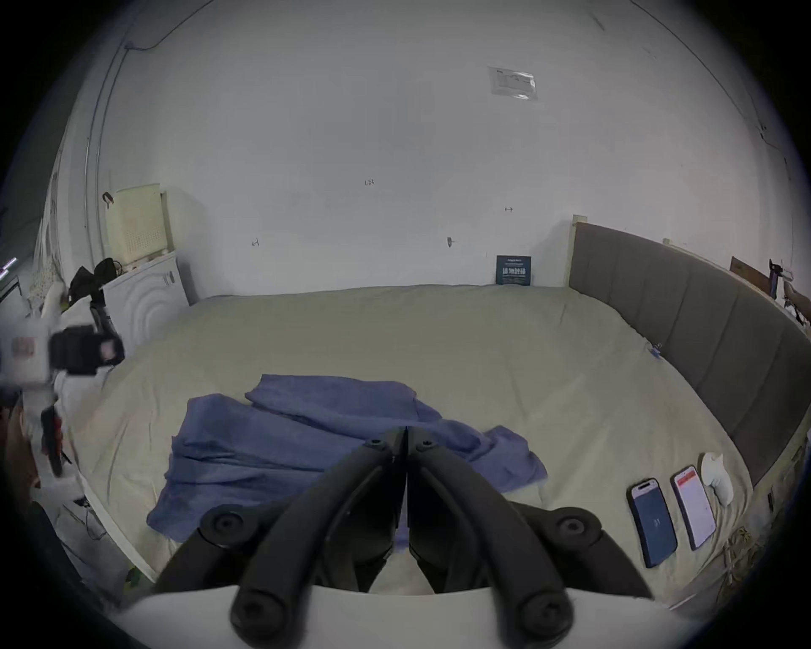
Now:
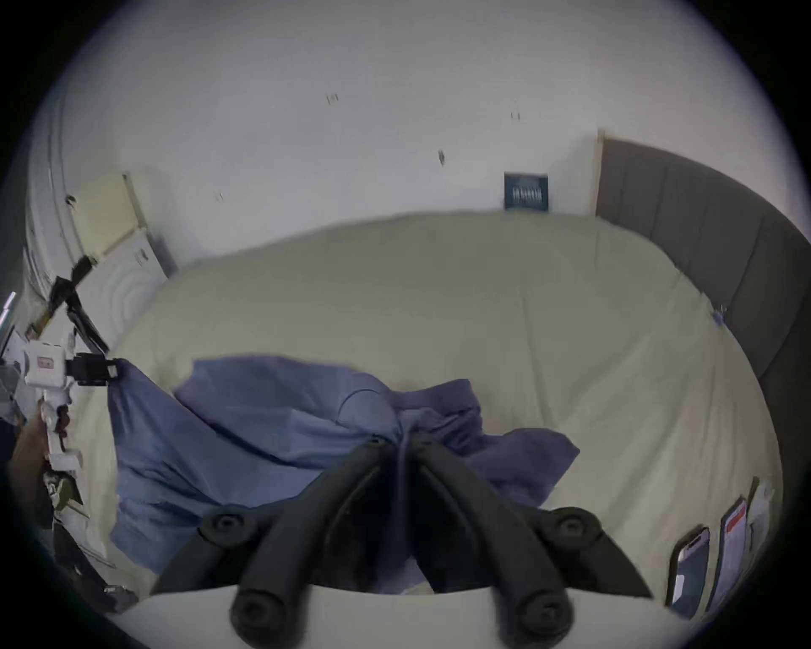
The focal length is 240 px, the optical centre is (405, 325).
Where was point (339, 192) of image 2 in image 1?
[365, 260]
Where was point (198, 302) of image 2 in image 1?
[241, 334]
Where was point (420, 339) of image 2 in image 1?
[445, 373]
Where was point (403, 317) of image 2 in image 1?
[432, 360]
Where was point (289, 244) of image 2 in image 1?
[321, 298]
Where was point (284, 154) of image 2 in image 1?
[322, 219]
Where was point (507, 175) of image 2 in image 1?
[499, 257]
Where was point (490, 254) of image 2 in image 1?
[485, 321]
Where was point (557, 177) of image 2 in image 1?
[538, 257]
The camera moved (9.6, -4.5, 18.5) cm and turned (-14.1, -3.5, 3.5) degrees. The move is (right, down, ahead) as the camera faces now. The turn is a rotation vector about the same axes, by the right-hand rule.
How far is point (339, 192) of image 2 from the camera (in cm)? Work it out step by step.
Match in image 1: (365, 260)
Lens distortion: too large to triangulate
Estimated depth ~ 78.0 cm
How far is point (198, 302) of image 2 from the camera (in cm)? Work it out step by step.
Match in image 1: (241, 334)
Lens distortion: too large to triangulate
Estimated depth ~ 54.0 cm
